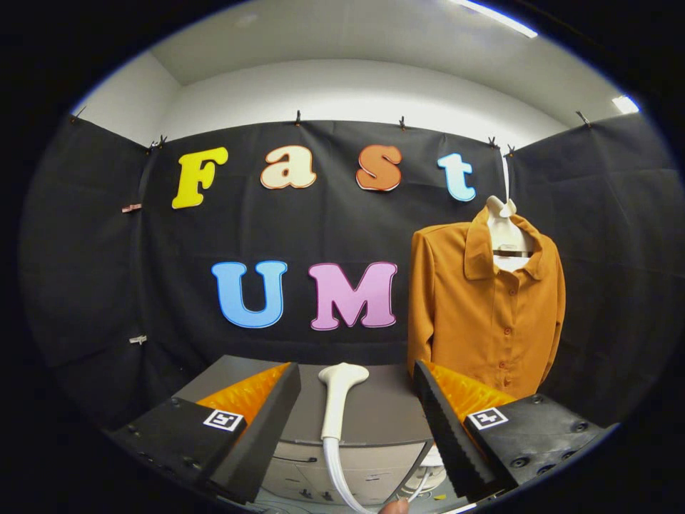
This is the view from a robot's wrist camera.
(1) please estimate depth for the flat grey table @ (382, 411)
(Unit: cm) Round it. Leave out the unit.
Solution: 37
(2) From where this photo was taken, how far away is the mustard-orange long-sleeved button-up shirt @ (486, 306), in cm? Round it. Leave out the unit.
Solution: 40
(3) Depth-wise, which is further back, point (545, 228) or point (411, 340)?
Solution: point (545, 228)
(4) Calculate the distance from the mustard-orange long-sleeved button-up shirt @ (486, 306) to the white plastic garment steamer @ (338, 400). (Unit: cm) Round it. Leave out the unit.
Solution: 37
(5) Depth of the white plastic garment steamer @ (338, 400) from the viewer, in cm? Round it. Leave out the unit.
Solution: 38
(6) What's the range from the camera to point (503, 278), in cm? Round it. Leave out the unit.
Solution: 40
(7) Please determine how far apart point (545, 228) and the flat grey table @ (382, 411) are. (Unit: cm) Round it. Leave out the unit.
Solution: 114
